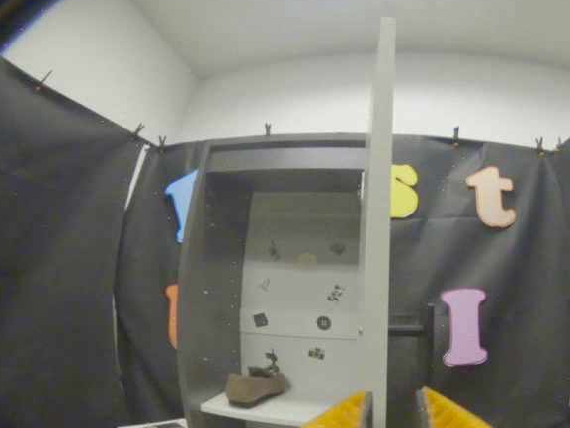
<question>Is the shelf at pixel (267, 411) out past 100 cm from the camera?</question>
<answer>No.</answer>
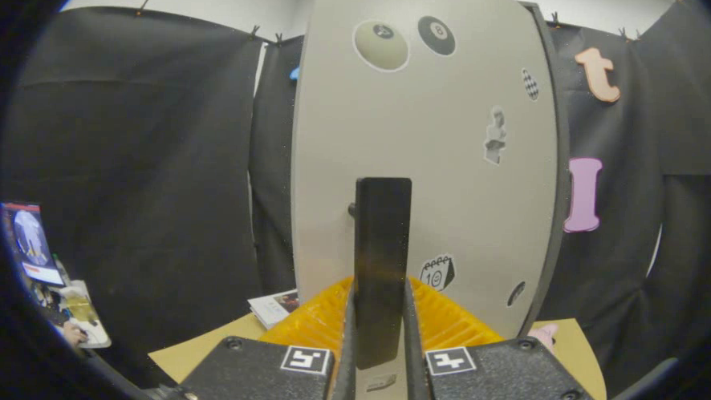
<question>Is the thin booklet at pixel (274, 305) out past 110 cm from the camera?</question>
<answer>No.</answer>
